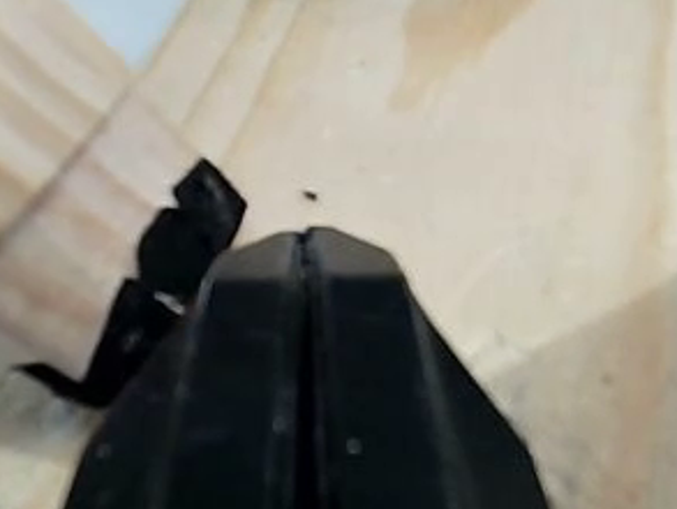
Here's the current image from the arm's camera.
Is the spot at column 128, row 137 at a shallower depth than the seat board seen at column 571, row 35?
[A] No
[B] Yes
B

